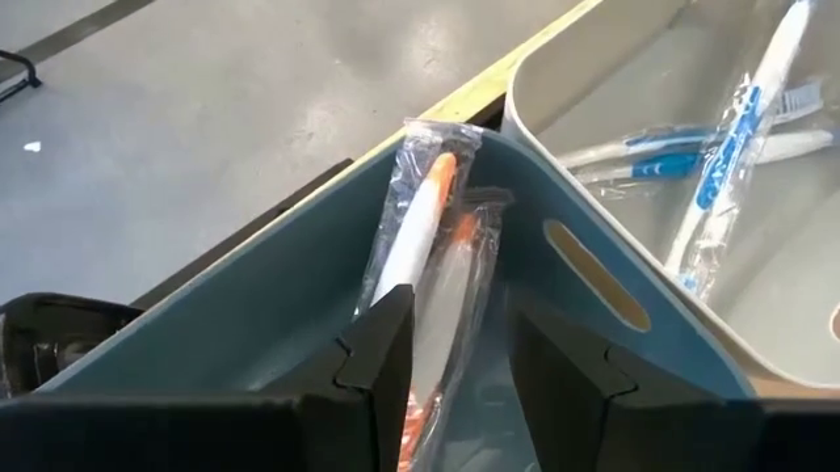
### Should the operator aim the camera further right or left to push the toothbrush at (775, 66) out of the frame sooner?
Left.

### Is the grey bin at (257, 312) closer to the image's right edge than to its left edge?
No.

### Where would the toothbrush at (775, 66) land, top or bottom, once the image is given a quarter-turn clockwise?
Bottom.

